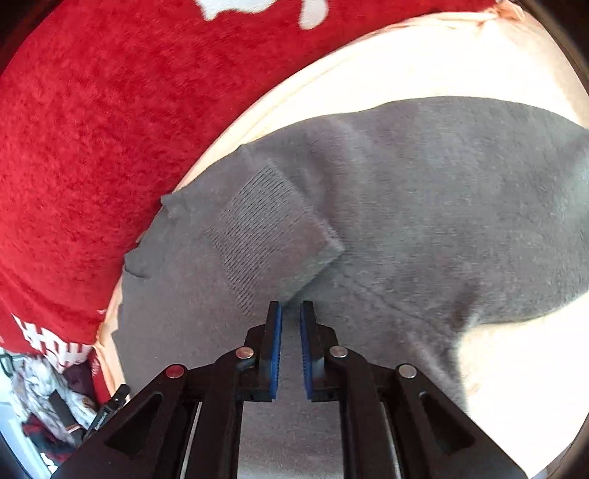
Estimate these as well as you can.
Q: Let me know the depth of the spot at pixel 326,334. Tell me briefly.
A: 9.4 cm.
Q: Depth estimate for the garment located at 423,206, please. Tell me briefly.
A: About 10.1 cm from the camera.
Q: depth from camera for the spot at pixel 193,243
Answer in a sentence.
A: The camera is 18.8 cm from the spot at pixel 193,243.
Q: Camera-to-spot at pixel 295,289 range? Tell me briefly.
A: 12.8 cm from the camera.
Q: the depth at the spot at pixel 453,164? Tell me briefly.
A: Close to 9.3 cm.
